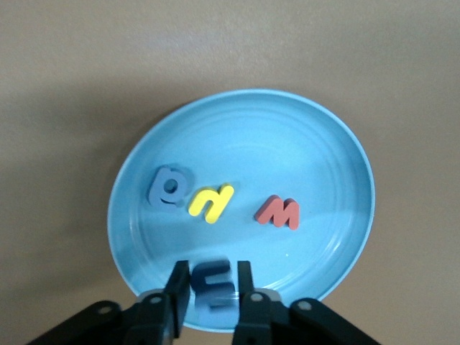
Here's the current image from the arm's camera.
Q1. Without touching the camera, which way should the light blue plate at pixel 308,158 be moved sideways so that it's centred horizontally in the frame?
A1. Left

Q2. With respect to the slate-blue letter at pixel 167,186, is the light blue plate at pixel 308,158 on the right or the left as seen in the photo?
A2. Right

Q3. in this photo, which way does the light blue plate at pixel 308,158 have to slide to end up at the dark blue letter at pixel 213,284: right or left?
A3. Left

